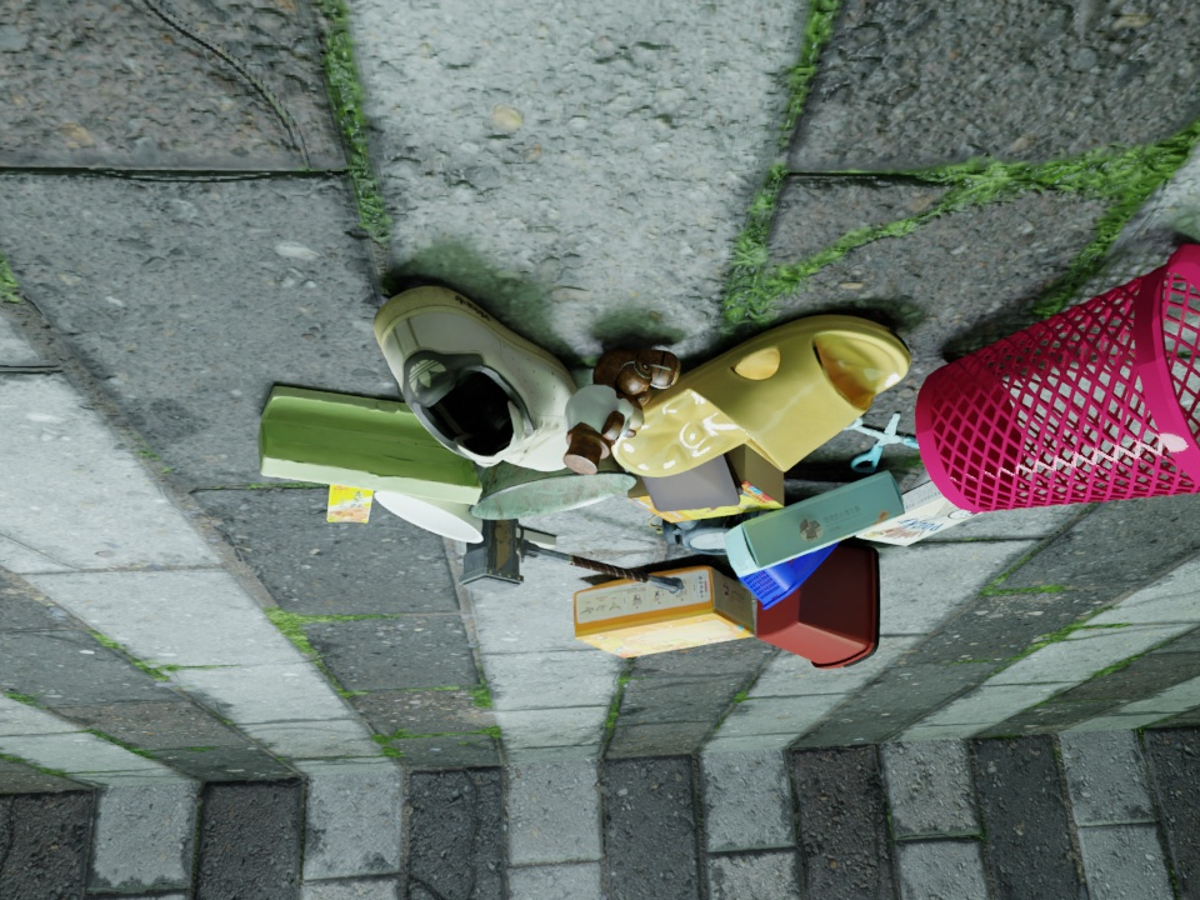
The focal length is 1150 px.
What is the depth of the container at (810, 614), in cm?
142.1
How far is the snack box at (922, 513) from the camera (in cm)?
128.8
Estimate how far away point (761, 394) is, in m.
0.883
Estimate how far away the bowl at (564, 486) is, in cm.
106.5
